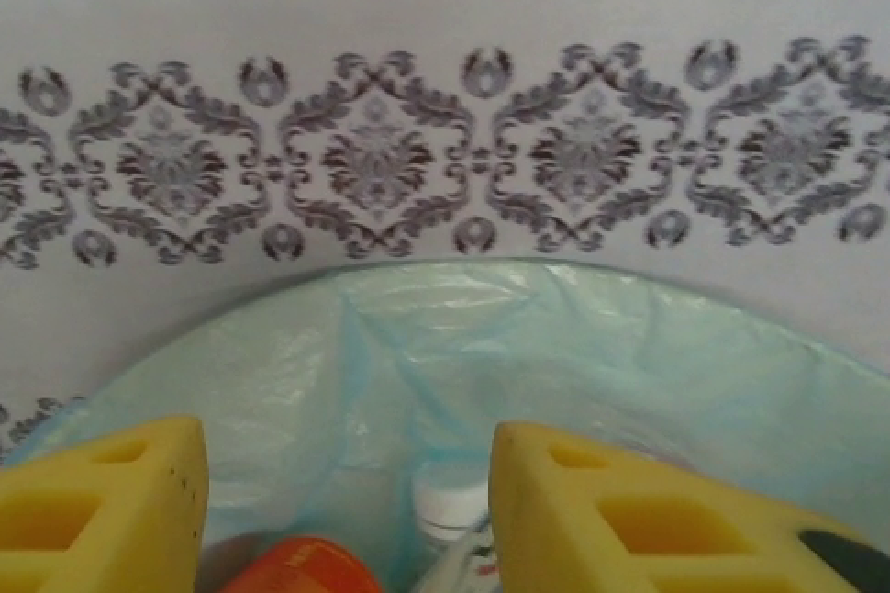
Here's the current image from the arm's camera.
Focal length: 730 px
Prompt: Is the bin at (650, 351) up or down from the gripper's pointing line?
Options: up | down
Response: down

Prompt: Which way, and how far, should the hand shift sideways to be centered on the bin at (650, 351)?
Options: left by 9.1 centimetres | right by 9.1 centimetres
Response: right by 9.1 centimetres

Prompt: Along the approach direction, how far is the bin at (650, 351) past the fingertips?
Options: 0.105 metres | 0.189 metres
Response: 0.105 metres

